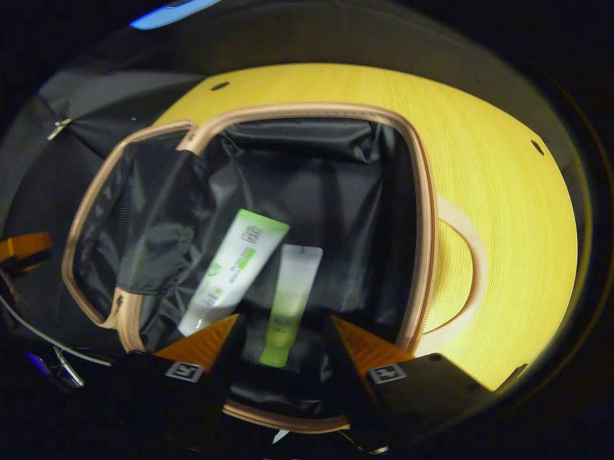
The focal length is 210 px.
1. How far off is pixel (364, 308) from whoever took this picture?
15.4 centimetres
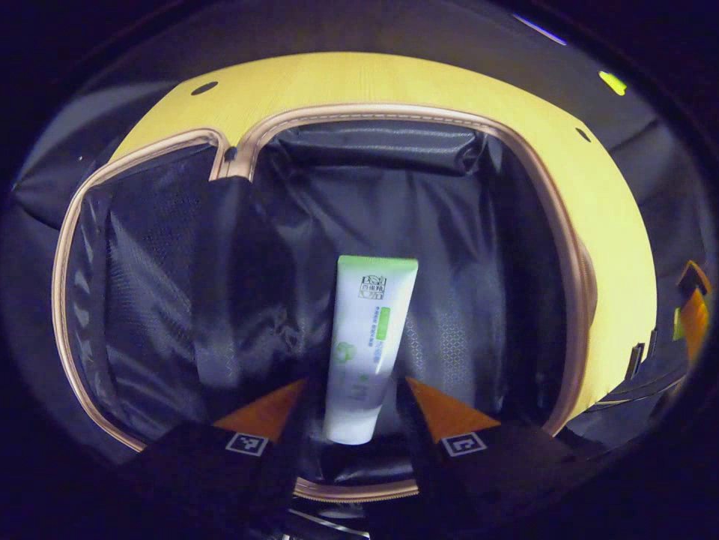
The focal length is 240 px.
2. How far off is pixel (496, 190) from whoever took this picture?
17.5 centimetres
